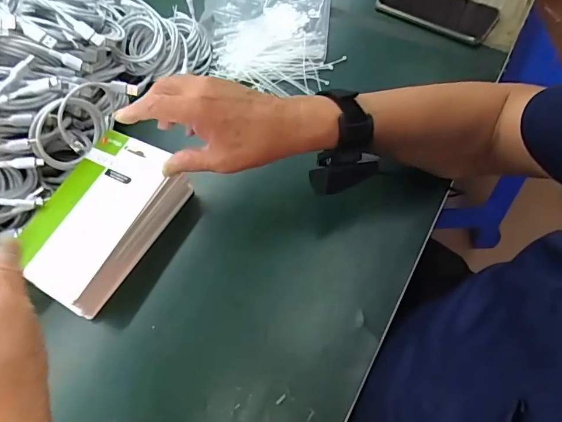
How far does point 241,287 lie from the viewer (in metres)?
0.449

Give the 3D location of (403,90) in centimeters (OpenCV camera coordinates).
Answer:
(12.3, -12.0, 42.7)

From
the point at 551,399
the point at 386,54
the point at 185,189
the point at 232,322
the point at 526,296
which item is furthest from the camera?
the point at 386,54

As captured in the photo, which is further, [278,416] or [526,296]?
[278,416]

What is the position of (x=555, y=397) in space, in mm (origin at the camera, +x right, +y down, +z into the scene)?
(124, 84, 194)

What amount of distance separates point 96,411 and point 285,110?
32.0 centimetres

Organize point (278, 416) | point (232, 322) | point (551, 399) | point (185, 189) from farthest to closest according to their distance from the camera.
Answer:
point (185, 189)
point (232, 322)
point (278, 416)
point (551, 399)

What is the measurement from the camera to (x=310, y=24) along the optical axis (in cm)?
61.0

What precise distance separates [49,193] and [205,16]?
0.321 metres

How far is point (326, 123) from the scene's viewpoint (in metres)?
0.392

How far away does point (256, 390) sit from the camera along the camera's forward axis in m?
0.400

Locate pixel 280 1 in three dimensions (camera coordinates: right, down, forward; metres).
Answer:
(-0.001, -0.314, 0.640)

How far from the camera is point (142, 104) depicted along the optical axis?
0.379m

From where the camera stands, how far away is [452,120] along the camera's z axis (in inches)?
16.55

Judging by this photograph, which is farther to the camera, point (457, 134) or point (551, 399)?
point (457, 134)

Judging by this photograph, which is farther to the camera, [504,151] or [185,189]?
[185,189]

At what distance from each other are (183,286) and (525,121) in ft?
1.210

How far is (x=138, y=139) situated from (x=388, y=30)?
363 mm

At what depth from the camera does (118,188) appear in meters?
0.461

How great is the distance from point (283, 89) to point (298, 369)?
349 millimetres

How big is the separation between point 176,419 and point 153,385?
0.127 feet

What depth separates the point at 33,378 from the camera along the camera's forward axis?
0.243 m

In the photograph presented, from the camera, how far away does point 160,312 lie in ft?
1.438
